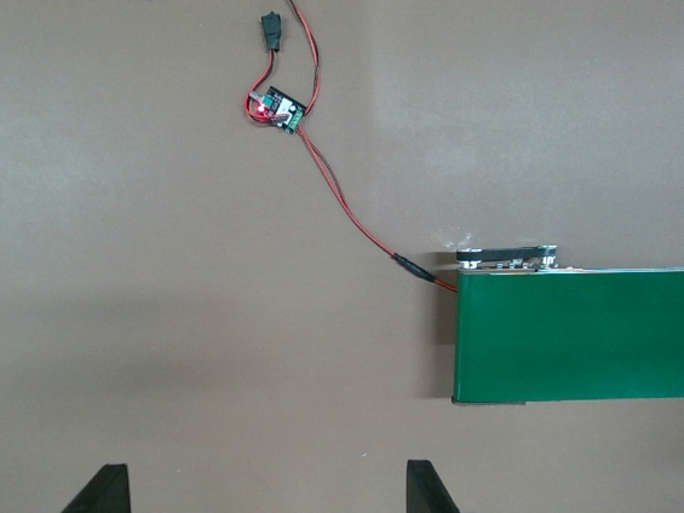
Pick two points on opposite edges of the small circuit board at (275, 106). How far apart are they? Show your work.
Physical size: about 4.9 cm
Edge pixels: (262, 98), (299, 121)
Size in the image = sqrt((299 - 262)^2 + (121 - 98)^2) = 44 px
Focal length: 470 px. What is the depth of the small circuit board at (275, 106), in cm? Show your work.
Depth = focal length * physical size / size in the image = 470 * 4.9 / 44 = 52.3 cm
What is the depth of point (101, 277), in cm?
58.4
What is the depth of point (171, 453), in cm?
62.6
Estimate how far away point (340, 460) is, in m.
0.626
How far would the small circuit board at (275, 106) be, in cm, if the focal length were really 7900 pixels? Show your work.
Depth = focal length * physical size / size in the image = 7900 * 4.9 / 44 = 879.8 cm
